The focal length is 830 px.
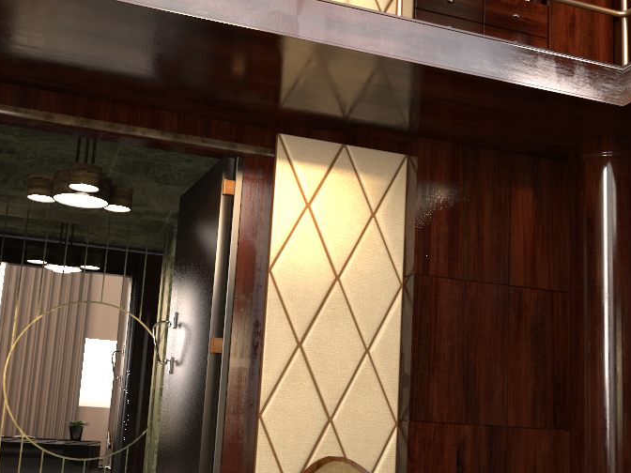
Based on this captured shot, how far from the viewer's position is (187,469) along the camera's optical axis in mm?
3469

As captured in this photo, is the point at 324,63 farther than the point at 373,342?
No

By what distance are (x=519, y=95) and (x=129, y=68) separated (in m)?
1.46

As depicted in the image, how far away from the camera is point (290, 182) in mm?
3503

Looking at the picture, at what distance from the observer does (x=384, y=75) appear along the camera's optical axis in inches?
120

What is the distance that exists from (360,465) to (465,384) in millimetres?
557

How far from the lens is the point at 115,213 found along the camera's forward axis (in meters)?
4.96

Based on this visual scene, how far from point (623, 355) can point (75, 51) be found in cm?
240

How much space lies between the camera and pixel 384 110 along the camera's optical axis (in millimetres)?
3375

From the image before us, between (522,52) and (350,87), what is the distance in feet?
2.11

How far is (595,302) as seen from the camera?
339cm

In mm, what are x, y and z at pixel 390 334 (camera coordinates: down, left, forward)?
(415, -316, 3508)

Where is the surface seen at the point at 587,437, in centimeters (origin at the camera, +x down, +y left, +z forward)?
(80, -109, 330)

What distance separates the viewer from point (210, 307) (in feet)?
11.4

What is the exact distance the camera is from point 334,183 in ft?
11.7

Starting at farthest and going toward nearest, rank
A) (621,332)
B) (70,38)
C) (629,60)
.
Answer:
1. (629,60)
2. (621,332)
3. (70,38)

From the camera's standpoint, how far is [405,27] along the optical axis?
295 cm

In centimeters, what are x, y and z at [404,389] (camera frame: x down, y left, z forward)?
(63, -37, 344)

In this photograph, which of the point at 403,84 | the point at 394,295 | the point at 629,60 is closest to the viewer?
the point at 403,84

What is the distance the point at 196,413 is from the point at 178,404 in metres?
0.32

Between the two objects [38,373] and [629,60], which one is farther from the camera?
[38,373]

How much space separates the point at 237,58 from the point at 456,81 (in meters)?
0.80
